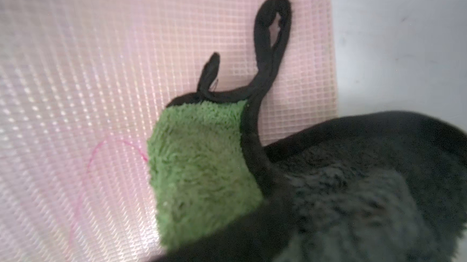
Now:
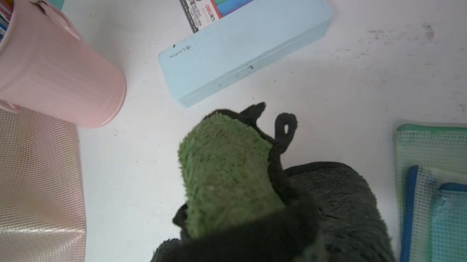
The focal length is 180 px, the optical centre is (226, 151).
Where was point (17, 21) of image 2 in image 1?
out of view
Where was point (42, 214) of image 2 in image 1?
out of view
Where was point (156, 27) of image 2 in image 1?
out of view
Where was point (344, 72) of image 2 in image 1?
out of view
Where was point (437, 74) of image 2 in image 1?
out of view
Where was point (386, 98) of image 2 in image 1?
out of view
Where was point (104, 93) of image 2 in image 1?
out of view
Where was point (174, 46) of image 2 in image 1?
out of view
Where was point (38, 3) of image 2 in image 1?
out of view
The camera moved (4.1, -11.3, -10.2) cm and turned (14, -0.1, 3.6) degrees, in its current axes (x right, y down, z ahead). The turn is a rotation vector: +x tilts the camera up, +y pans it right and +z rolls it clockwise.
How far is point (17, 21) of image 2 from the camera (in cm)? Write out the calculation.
Match in image 1: out of view, so can't triangulate
Depth ≈ 13.5 cm
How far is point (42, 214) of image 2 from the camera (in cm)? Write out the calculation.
Match in image 1: out of view, so can't triangulate
Depth ≈ 23.3 cm
